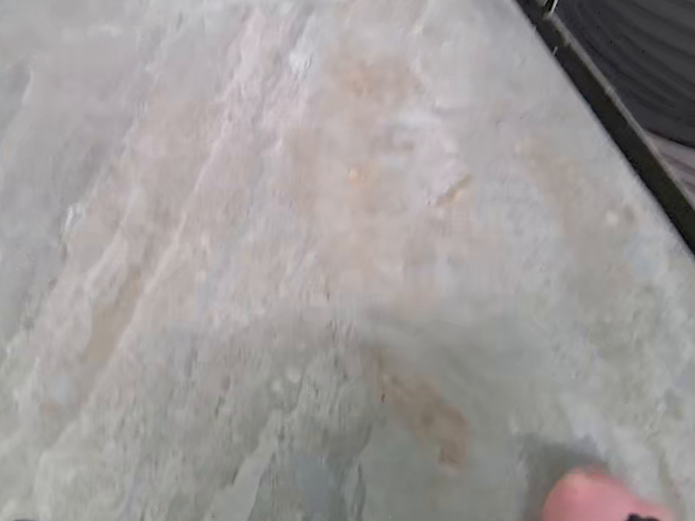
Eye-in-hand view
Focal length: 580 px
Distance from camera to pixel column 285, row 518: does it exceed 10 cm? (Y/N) Y
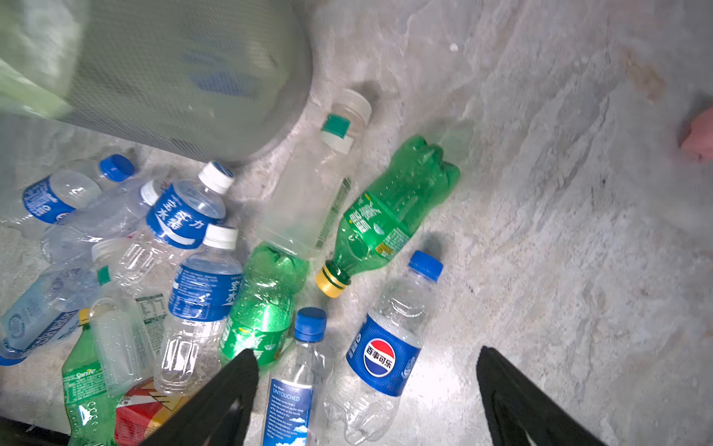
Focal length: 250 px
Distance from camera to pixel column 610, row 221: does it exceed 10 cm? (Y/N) Y
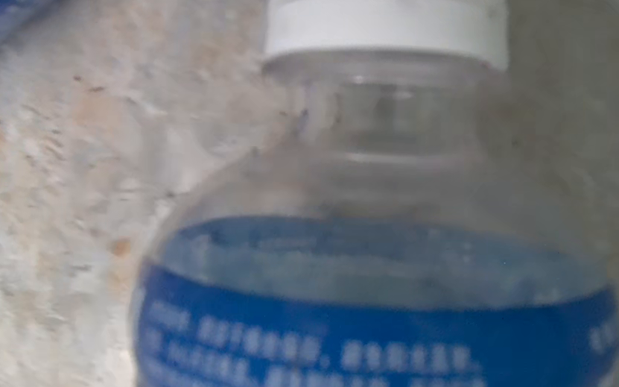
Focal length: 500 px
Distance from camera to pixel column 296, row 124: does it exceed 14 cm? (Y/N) N
